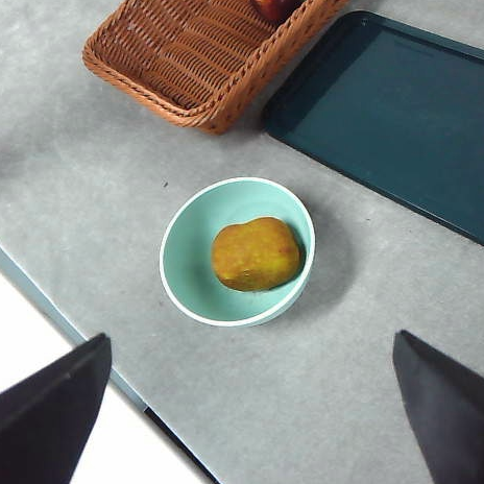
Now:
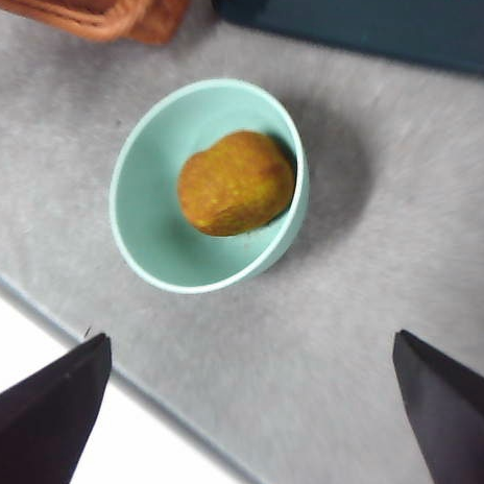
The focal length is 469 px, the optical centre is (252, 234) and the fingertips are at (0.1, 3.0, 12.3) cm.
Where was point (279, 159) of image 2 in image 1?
[293, 243]
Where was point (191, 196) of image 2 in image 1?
[223, 255]
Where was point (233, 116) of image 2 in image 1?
[264, 204]
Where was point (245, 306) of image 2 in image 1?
[239, 347]
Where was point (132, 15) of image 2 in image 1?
[207, 114]
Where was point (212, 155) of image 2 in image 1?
[246, 230]
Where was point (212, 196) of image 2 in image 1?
[239, 259]
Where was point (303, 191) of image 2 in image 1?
[309, 271]
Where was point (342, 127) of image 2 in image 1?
[340, 232]
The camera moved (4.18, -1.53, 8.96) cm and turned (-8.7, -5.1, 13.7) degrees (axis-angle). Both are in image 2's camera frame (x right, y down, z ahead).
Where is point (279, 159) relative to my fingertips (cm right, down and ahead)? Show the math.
In image 1: (293, 243)
Lens distortion: small
With the camera's turn undone = (293, 243) rotated by (8.7, 5.1, -13.7) degrees = (328, 156)
Parallax in x = 328 - 279 = 49 px
Pixels from centre = 328 - 252 = 76 px
Depth = (focal length * move right - pixels from centre * move ahead) / parallax = (469 * 4.18 - 76 * 8.96) / 49 = (1960.42 - 680.96) / 49 = 1279.46 / 49 = 26.1 cm
Right of the camera = (x - centre x) * depth / focal length = (279 - 252) * 26.1 / 469 = 1.5 cm
Down from the camera = (y - centre y) * depth / focal length = (159 - 234) * 26.1 / 469 = -4.2 cm
From the fingertips = (right, down, depth) - fingertips = (1.5, -4.2, 26.1) - (0.1, 3.0, 12.3) = (1.4, -7.2, 13.8) cm
Between the fingers? no
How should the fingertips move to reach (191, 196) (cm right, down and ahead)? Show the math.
In image 1: (223, 255)
Lens distortion: small
With the camera's turn undone = (223, 255) rotated by (8.7, 5.1, -13.7) degrees = (262, 186)
Parallax in x = 262 - 191 = 71 px
Pixels from centre = 262 - 252 = 10 px
Depth = (focal length * move right - pixels from centre * move ahead) / parallax = (469 * 4.18 - 10 * 8.96) / 71 = (1960.42 - 89.6) / 71 = 1870.82 / 71 = 26.3 cm
Right of the camera = (x - centre x) * depth / focal length = (191 - 252) * 26.3 / 469 = -3.4 cm
Down from the camera = (y - centre y) * depth / focal length = (196 - 234) * 26.3 / 469 = -2.1 cm
From the fingertips = (right, down, depth) - fingertips = (-3.4, -2.1, 26.3) - (0.1, 3.0, 12.3) = (-3.5, -5.1, 14.0) cm
Between the fingers? no
